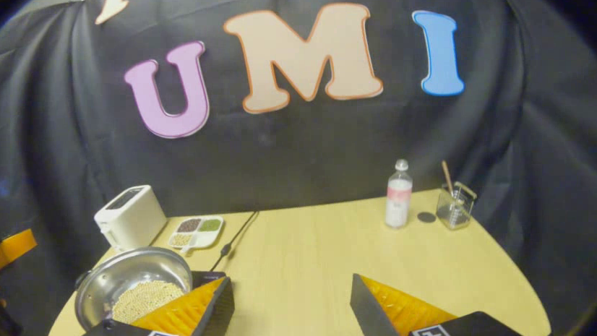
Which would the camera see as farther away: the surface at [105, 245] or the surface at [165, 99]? The surface at [105, 245] is further away.
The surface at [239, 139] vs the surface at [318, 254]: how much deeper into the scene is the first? 106 millimeters.
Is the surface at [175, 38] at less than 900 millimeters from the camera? Yes
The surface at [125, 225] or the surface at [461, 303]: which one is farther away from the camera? The surface at [125, 225] lies farther out.
